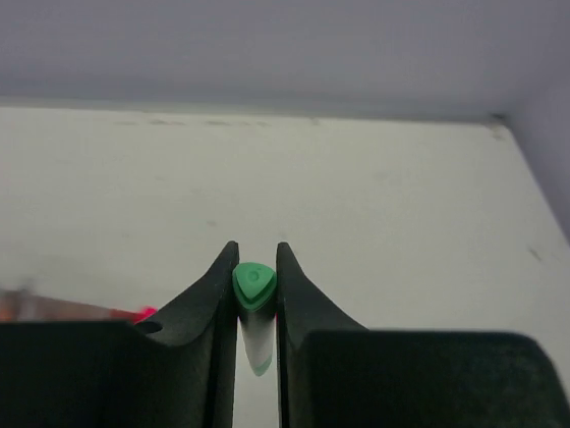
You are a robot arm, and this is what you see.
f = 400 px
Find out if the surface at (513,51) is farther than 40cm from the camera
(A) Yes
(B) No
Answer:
A
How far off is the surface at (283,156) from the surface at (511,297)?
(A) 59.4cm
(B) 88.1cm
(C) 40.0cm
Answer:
C
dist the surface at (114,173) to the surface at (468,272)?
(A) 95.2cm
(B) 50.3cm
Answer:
B
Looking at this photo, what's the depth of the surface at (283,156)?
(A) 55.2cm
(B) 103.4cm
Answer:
A
